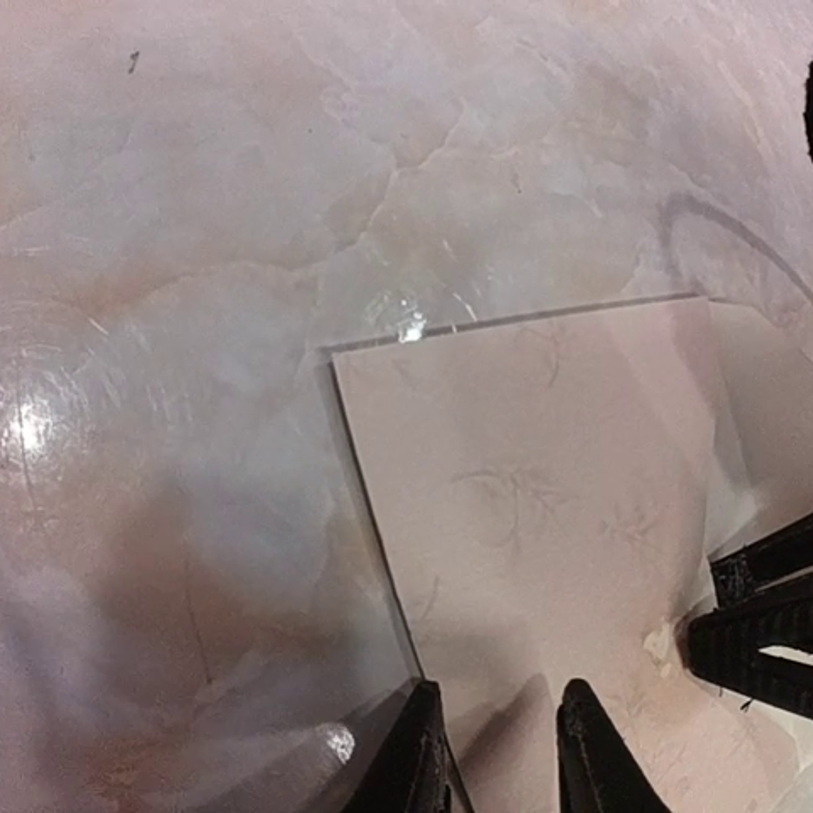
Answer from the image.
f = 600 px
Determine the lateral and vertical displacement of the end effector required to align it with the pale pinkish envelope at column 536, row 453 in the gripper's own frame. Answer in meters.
right 0.007 / up 0.026
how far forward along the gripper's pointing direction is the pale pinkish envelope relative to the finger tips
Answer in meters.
0.041
